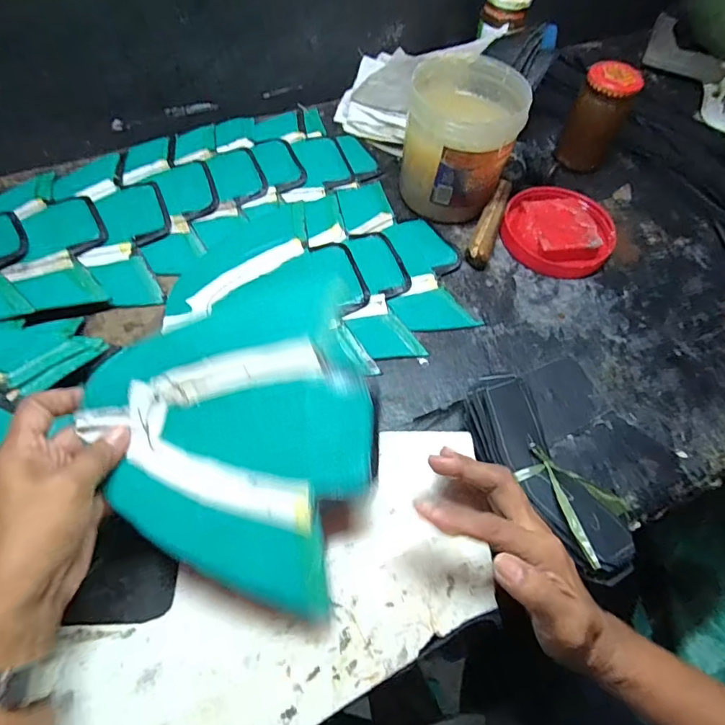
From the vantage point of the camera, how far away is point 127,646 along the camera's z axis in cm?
30.4

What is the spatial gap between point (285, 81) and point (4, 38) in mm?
312

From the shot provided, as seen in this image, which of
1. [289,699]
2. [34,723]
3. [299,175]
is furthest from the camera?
[299,175]

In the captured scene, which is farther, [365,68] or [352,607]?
[365,68]

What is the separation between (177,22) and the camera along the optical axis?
55.4 centimetres

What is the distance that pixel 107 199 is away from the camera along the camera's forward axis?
1.694ft

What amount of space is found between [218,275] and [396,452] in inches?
9.92

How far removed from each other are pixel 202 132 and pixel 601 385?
0.539 metres

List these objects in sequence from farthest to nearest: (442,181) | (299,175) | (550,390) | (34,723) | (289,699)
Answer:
(299,175), (442,181), (550,390), (289,699), (34,723)

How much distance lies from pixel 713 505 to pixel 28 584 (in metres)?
0.950

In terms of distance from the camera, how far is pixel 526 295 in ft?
1.657

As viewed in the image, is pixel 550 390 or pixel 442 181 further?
pixel 442 181

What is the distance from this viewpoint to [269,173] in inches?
21.71

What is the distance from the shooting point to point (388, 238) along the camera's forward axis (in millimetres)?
526

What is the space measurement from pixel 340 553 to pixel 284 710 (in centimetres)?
9.6

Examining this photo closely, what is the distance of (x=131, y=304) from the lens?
465mm

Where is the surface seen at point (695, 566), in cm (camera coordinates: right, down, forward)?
(57.1, 35.1, 82.1)

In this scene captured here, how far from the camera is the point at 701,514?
2.671 feet

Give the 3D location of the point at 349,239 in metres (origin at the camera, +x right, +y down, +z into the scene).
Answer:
(-0.013, -0.131, 0.511)

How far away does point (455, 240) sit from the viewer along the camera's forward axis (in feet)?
1.792

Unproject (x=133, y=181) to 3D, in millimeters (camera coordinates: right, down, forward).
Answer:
(-256, -202, 535)

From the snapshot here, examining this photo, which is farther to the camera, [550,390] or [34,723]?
[550,390]

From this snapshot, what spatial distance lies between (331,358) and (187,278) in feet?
0.733
